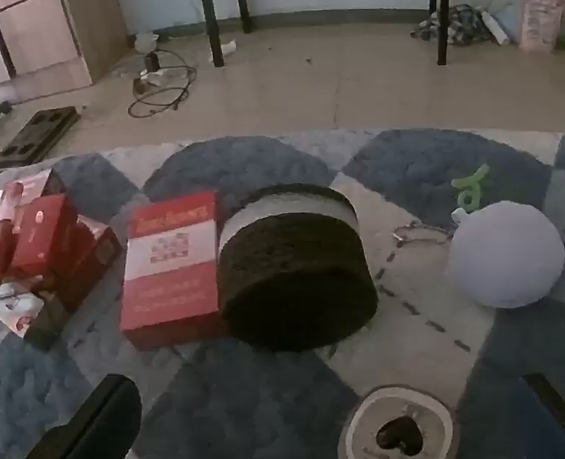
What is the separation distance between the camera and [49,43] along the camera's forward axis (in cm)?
162.1

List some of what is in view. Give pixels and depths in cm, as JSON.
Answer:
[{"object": "pale ball", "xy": [507, 254], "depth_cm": 21.2}, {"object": "dark round tin", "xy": [296, 269], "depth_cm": 18.2}, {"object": "red-and-white box", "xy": [173, 269], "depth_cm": 25.5}, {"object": "small white dish", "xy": [398, 443], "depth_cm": 16.7}]

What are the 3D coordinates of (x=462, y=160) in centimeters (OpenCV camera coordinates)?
(13.2, -5.2, 31.0)

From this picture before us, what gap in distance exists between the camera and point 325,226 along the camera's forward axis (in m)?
0.20

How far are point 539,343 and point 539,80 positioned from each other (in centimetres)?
154.9

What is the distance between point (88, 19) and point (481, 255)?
1978mm

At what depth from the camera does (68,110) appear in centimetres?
153.6

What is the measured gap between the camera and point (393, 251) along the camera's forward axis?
0.27m

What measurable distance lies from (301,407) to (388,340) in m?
0.06

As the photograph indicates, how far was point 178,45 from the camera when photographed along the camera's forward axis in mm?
1925

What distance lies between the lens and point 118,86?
1.71 meters

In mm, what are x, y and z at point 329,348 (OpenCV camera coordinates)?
(24, 64, 233)

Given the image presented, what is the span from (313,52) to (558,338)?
5.407 ft

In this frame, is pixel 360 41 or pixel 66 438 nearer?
pixel 66 438

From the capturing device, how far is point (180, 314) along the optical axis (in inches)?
9.22

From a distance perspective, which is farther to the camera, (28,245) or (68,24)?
(68,24)

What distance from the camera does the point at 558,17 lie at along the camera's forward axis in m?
1.44

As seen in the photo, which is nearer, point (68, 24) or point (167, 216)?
point (167, 216)
